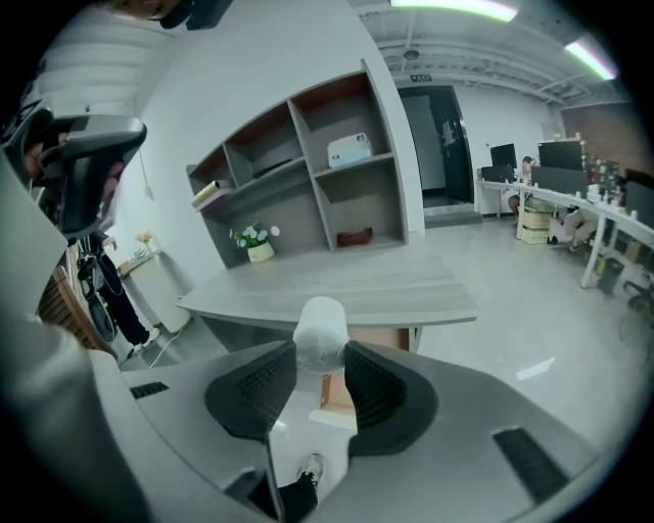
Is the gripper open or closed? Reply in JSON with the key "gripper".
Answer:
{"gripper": "open"}
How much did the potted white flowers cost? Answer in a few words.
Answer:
Can't tell from the photo.
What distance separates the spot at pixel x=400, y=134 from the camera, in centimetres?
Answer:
39.0 centimeters.
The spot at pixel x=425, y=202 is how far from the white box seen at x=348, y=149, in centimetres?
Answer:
324.0 centimeters.
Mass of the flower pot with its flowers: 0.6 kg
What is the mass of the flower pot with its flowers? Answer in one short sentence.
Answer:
The flower pot with its flowers has a mass of 0.6 kg.
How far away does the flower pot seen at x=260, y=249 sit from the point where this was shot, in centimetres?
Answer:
68.2 centimeters.
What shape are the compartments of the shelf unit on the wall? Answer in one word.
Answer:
Rectangular
